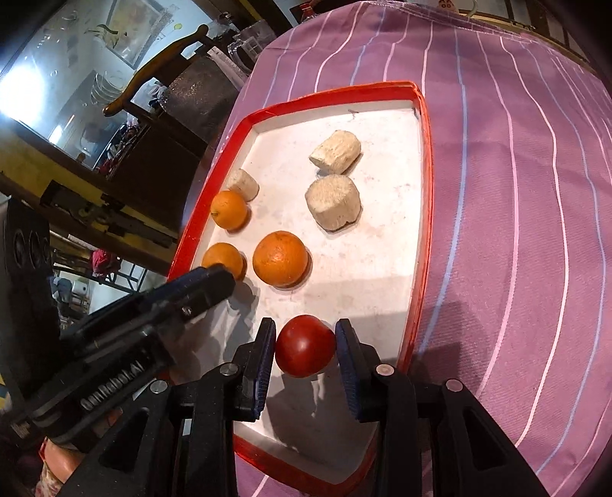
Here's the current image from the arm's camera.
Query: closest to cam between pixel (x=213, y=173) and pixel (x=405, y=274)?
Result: Pixel (x=405, y=274).
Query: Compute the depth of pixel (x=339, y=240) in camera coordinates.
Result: 155mm.
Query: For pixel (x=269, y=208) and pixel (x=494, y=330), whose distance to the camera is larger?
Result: Pixel (x=269, y=208).
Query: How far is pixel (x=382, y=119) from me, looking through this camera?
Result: 174mm.
